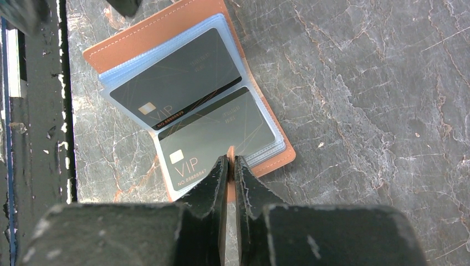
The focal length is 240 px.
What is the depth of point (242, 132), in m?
0.183
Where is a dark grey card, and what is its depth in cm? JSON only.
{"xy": [193, 75], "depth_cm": 17.4}
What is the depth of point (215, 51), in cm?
16.7
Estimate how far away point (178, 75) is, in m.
0.170
